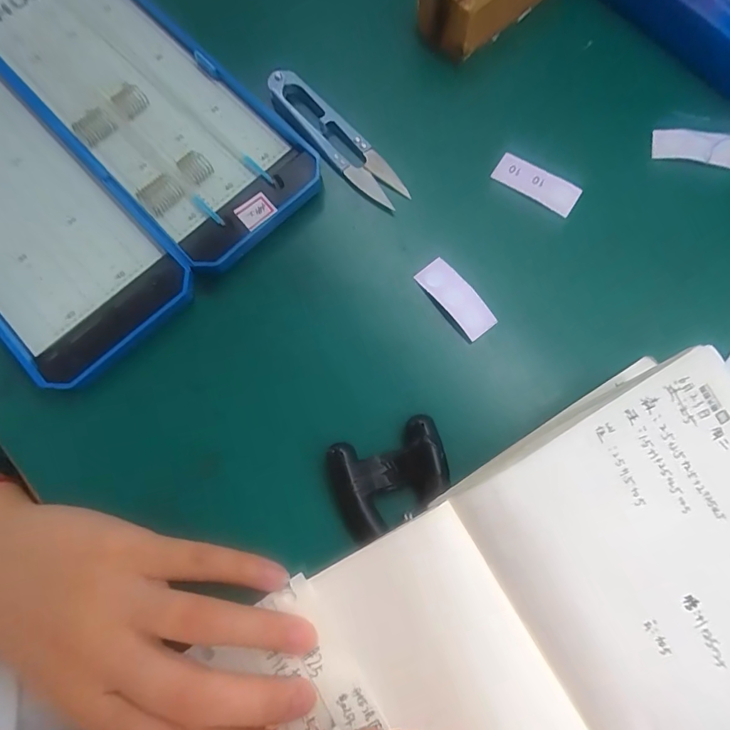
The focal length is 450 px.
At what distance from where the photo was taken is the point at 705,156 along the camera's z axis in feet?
0.789

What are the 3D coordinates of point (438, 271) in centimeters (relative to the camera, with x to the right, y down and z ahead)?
(3.8, -4.8, 22.9)

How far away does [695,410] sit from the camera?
0.169 metres

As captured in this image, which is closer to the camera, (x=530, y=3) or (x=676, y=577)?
(x=676, y=577)

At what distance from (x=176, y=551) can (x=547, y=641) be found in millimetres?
151

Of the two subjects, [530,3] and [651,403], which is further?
[530,3]

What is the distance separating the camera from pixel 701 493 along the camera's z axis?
0.168 metres

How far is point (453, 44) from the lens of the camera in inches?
10.03

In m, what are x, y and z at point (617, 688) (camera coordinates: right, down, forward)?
(0.094, 0.120, 0.166)

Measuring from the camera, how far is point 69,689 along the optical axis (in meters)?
0.161

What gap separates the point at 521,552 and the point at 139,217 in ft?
0.793

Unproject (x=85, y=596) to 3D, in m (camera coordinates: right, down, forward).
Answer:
(-0.105, 0.087, 0.168)

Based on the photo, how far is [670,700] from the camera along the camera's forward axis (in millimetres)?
164

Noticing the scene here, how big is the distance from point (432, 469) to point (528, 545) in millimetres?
48

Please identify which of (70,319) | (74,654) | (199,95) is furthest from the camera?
(199,95)

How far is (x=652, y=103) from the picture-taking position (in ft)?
1.050

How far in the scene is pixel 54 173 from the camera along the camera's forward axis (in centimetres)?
24.6

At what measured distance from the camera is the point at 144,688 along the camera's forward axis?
0.153m

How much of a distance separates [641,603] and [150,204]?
28.7 centimetres

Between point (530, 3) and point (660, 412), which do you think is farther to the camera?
point (530, 3)

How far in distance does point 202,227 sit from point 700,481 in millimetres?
251

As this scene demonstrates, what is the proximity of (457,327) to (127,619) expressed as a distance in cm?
18.3

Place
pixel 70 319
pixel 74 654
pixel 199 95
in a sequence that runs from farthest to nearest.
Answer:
pixel 199 95, pixel 70 319, pixel 74 654
